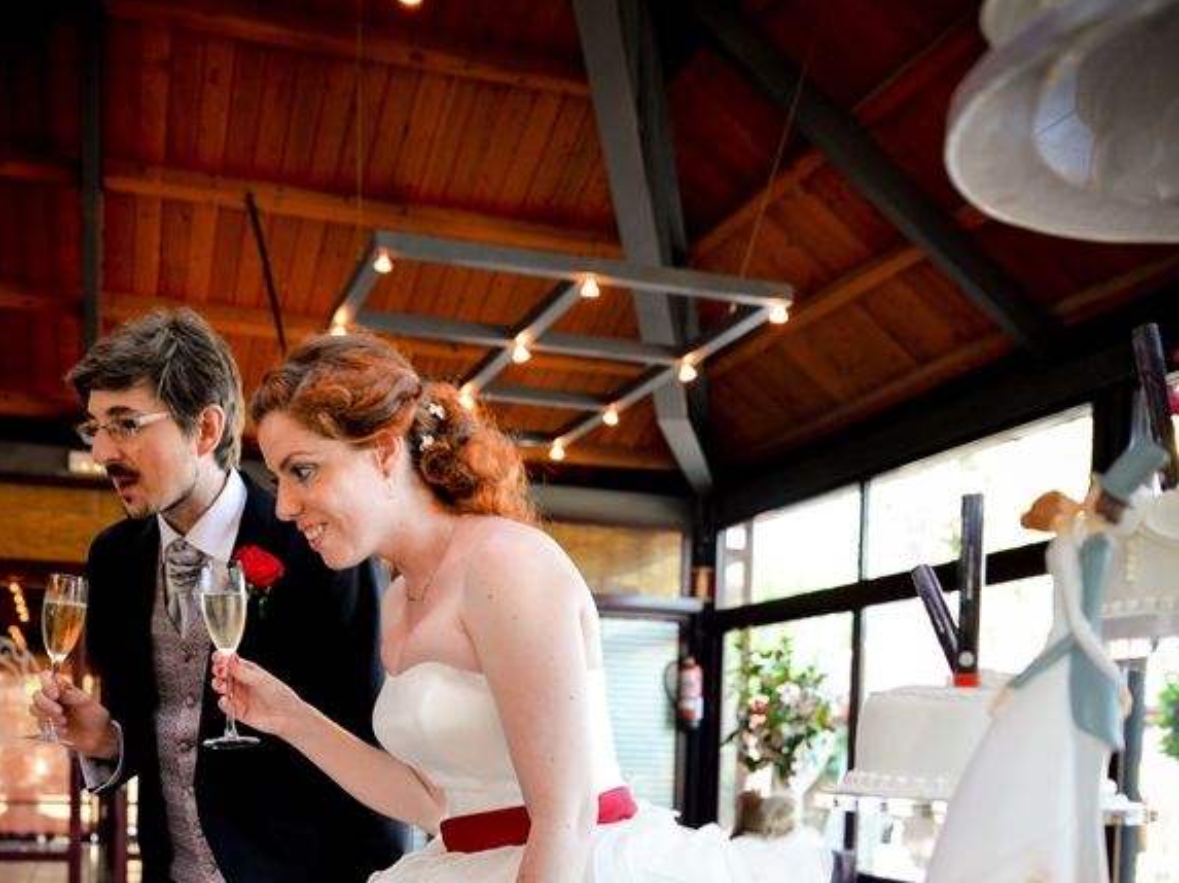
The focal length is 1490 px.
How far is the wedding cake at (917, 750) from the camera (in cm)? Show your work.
Edges: (840, 792), (995, 689)
Actual size ≈ 23.8 cm
Size in the image = √((995 − 840)² + (792 − 689)²) = 186 px
Depth = focal length × actual size / size in the image = 1490 × 23.8 / 186 = 190.7 cm
